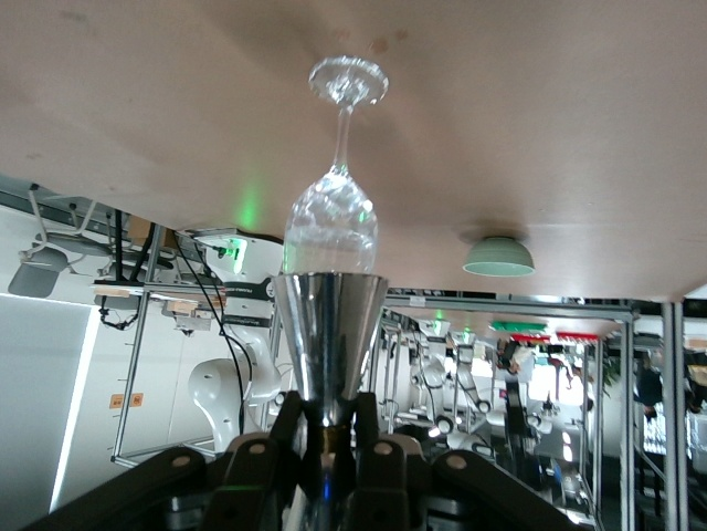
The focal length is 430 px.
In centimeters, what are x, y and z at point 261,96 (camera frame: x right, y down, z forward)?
(-9.3, -16.9, 41.6)

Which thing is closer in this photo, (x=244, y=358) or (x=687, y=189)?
(x=687, y=189)

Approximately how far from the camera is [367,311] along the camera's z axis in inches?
5.46

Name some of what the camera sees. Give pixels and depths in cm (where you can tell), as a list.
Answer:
- shiny metal measuring cup (330, 321): 13.4 cm
- bowl (497, 258): 78.7 cm
- clear stemmed wine glass (331, 211)

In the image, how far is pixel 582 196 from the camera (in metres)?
0.579

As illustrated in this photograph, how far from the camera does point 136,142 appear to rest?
0.546 metres

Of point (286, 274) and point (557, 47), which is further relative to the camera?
point (557, 47)

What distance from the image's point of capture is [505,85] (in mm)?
361

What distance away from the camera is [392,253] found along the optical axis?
3.452ft

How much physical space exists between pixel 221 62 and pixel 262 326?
0.718 meters

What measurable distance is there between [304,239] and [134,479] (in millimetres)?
256

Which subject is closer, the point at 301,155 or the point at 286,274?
the point at 286,274

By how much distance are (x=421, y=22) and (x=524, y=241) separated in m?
0.606

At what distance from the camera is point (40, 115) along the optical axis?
0.497 m

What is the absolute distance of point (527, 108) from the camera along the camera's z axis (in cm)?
39.0

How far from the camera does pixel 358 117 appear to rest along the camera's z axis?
43.8 cm

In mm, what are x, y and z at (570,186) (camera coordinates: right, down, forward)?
(276, -108, 550)

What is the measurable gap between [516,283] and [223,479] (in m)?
1.278
